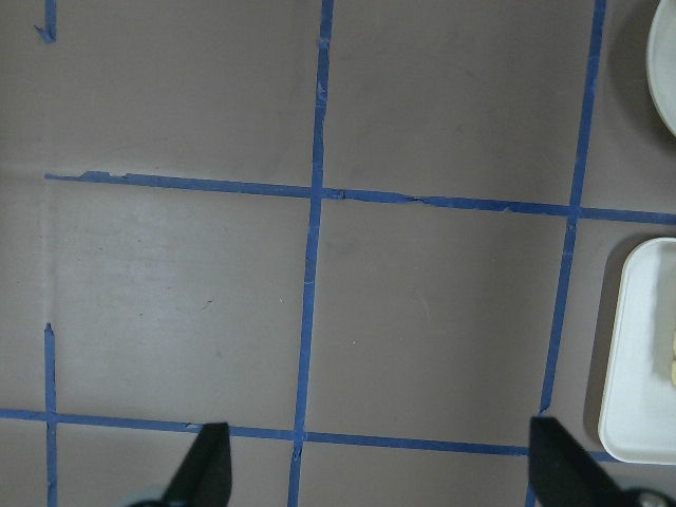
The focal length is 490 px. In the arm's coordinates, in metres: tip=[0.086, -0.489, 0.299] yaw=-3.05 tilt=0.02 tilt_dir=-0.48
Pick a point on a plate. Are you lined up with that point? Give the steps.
Plate: pixel (637, 423)
Going straight down, the gripper lands at: (358, 287)
Gap right in the picture: about 0.274 m
Gap up in the picture: about -0.140 m
Picture right, in the arm's axes = (cos(yaw), sin(yaw)) = (cos(-3.05), sin(-3.05)) = (-0.996, -0.091)
Picture up, in the arm's axes = (-sin(yaw), cos(yaw)) = (0.091, -0.996)
Move = gap right * picture right + gap up * picture up = 0.274 * (-0.996, -0.091) + (-0.140) * (0.091, -0.996) = (-0.286, 0.115) m
Goal = tip + move = (0.086, -0.489) + (-0.286, 0.115) = (-0.200, -0.374) m
Distance to move = sqrt((-0.286)^2 + 0.115^2) = 0.308 m
Lined up (within 0.02 m)? 0.308 >= 0.02, so no
